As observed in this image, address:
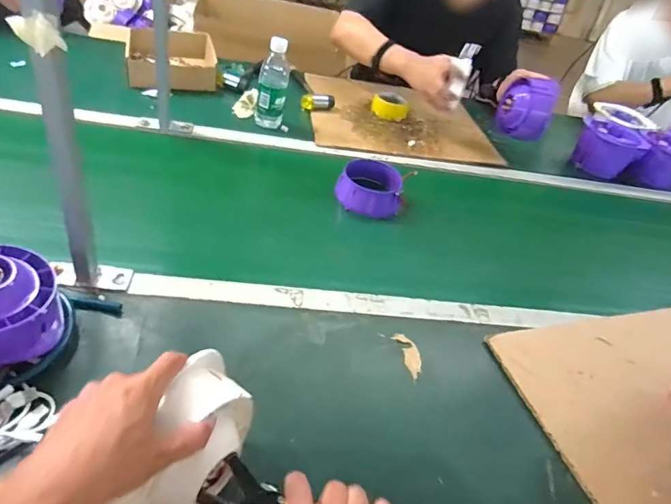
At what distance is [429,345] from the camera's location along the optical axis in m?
0.65

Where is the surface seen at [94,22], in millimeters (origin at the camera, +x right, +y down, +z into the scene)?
(-1166, -1109, 2142)

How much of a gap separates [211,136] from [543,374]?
73.0 centimetres

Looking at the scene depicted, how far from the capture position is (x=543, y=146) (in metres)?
1.57

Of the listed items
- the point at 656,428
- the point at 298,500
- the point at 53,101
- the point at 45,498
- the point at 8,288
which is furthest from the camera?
the point at 656,428

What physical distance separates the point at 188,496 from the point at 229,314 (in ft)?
0.87

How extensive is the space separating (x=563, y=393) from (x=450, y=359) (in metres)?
0.15

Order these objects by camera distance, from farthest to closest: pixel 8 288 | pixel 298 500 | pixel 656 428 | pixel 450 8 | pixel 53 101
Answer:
pixel 450 8 → pixel 656 428 → pixel 8 288 → pixel 53 101 → pixel 298 500

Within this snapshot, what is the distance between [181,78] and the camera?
1.02m

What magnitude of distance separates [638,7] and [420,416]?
1.41 m

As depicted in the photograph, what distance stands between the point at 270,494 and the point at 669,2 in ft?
5.21

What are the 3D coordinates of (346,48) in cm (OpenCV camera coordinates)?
(2.6, -49.3, 110.8)

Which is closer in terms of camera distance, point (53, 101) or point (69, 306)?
point (53, 101)

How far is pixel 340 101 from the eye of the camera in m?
1.16

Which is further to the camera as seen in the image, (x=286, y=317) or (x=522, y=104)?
(x=522, y=104)

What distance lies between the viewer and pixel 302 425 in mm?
525

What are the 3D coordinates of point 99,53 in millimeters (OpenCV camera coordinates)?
(-621, -524, 1169)

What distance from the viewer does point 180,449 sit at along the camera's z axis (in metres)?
0.33

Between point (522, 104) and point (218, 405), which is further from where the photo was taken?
point (522, 104)

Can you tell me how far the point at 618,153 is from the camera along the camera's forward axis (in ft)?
3.59

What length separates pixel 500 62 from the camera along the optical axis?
1.31m

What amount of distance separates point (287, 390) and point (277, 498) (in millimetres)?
168

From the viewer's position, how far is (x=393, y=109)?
1139 mm
